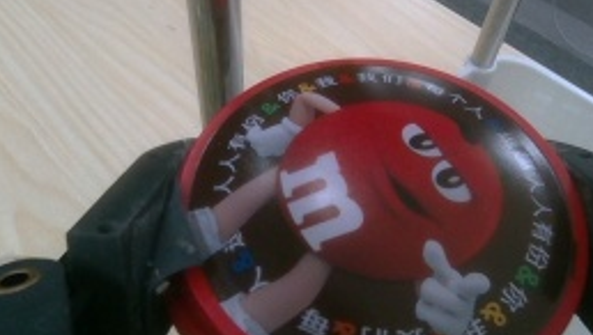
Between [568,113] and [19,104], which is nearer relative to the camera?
[568,113]

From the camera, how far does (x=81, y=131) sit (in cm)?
31.1

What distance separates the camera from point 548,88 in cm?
26.0

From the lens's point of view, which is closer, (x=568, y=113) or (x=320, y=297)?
(x=320, y=297)

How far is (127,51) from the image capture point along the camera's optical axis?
1.183 feet

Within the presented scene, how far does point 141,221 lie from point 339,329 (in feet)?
0.10

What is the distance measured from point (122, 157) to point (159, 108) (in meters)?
0.04

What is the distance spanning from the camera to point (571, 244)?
0.08m

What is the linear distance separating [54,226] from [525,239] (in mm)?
253

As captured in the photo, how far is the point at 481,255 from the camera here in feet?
0.24

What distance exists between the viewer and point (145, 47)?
364 mm

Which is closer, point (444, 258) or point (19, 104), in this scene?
point (444, 258)

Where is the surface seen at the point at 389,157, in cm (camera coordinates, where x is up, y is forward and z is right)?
(0.2, 8.2, 1.5)

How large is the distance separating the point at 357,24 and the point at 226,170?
344 mm

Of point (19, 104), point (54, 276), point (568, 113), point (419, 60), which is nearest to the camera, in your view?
point (54, 276)

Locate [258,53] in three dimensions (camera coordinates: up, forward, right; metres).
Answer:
(0.085, 0.368, -0.028)

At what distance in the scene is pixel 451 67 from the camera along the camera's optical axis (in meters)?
0.37

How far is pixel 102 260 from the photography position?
0.07 meters

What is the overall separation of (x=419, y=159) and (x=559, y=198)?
0.02 meters

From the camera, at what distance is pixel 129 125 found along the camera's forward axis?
0.32m

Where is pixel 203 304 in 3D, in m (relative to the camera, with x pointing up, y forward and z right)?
(-0.019, 0.070, -0.013)

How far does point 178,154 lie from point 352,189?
32mm

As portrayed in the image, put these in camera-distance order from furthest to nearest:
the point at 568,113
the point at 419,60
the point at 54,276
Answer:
the point at 419,60 → the point at 568,113 → the point at 54,276
